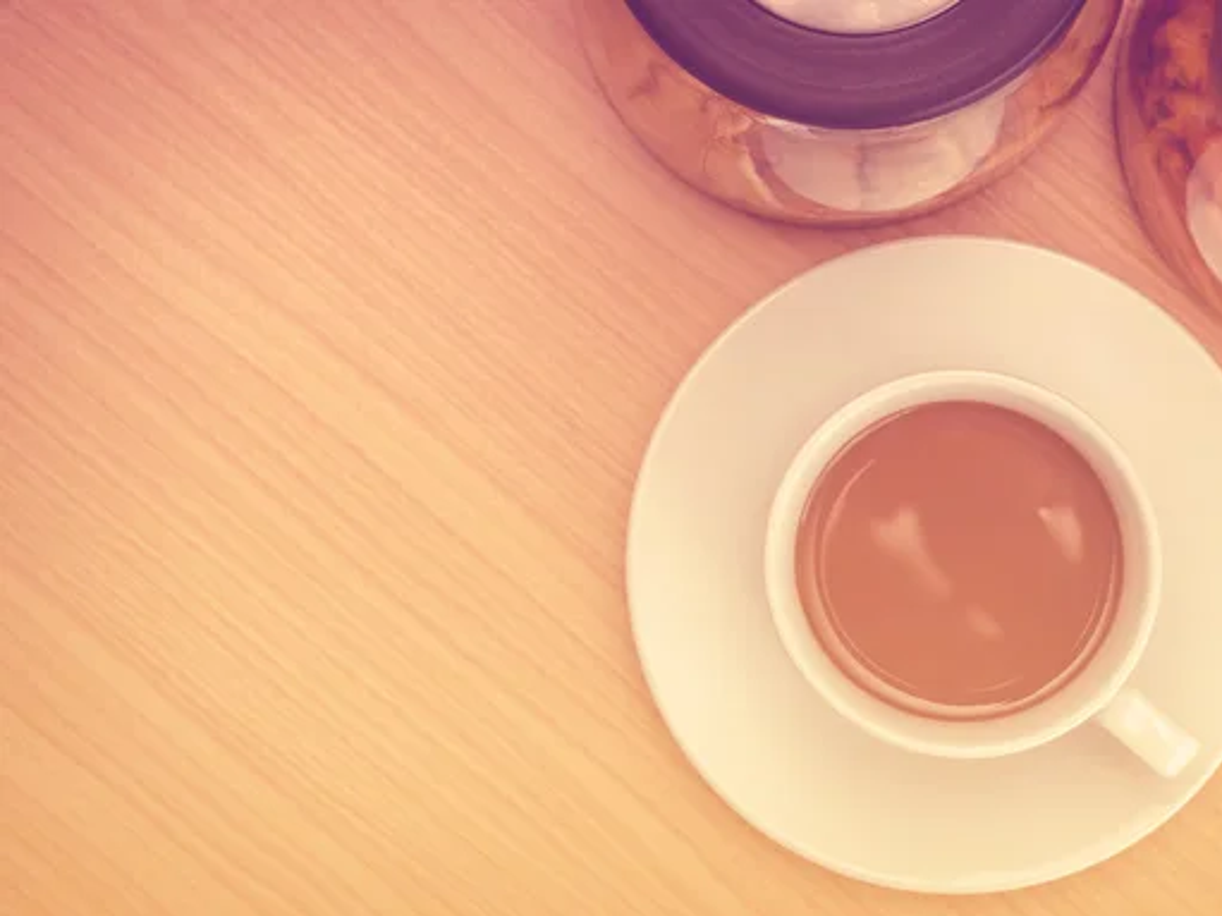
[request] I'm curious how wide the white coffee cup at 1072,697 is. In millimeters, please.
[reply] The physical width of the white coffee cup at 1072,697 comes out to 82 mm.
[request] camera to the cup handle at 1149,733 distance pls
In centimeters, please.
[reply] The camera sees the cup handle at 1149,733 at a depth of 45.3 cm.
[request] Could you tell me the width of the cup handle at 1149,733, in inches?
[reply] Width-wise, the cup handle at 1149,733 comes in at 0.4 in.
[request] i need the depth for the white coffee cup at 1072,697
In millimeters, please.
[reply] In camera coordinates, the white coffee cup at 1072,697 has a depth of 457 mm.
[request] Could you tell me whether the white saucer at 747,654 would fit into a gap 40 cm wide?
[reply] yes
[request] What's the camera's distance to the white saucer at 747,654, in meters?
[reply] From where the picture was taken, the white saucer at 747,654 is about 0.486 m away.
